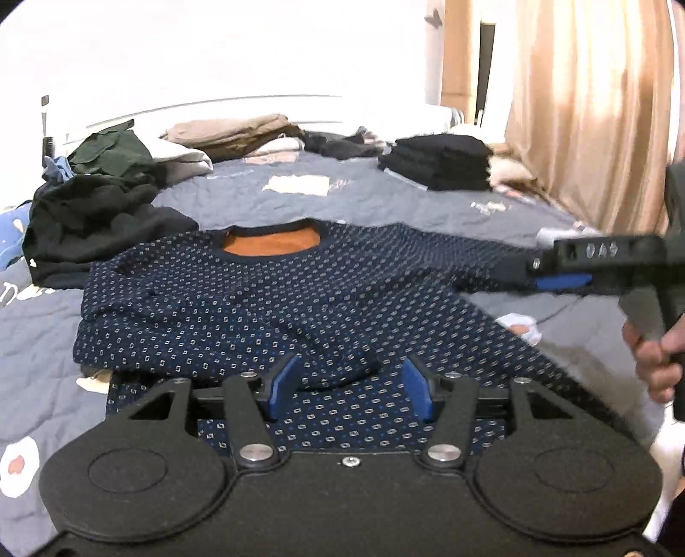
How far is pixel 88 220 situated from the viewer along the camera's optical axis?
0.472m

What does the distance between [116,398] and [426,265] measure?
1.286ft

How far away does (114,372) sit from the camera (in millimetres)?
232

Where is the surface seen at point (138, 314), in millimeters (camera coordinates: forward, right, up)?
(279, -222, -32)

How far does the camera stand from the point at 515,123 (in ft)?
4.527

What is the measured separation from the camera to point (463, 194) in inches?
34.14

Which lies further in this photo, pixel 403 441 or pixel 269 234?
pixel 269 234

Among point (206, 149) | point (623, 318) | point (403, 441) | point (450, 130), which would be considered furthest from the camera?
point (450, 130)

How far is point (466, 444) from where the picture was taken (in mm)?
62

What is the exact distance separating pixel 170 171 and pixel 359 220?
0.770m

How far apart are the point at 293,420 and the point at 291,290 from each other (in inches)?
7.20

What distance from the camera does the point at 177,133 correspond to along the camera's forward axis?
1127mm

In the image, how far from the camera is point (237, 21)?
1222 mm

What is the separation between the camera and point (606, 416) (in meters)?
0.217

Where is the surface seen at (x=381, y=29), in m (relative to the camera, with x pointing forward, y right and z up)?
(1.564, 0.189, 1.611)

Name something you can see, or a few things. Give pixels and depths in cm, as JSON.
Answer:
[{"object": "curtain", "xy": [600, 107], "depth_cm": 97.8}, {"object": "navy dotted sweater", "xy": [274, 300], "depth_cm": 36.4}, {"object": "grey quilted bed", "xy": [385, 202], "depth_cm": 74.1}]

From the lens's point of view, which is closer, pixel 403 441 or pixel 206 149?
pixel 403 441

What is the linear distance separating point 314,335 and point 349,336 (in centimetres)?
3.4
